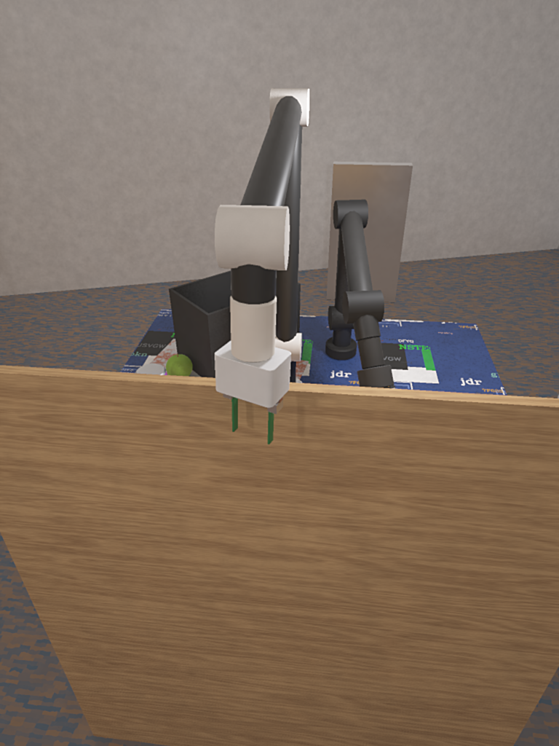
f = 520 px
Query: How far away does the spot at (292, 373) sit from the point where this was shot?
Result: 1.30m
Query: Please tell me the depth of the spot at (223, 342) as seen from the camera.
Result: 1.34m
Query: From the camera, how far is the spot at (51, 663)?
Result: 1.63m
Query: How far away from the viewer does the spot at (177, 366) sit?
Result: 1.39m
Query: depth check: the spot at (338, 338) beyond the spot at (251, 374)? (Y/N)
Result: Y
Query: How far does the camera sit from the spot at (219, 280)?
Result: 1.49m
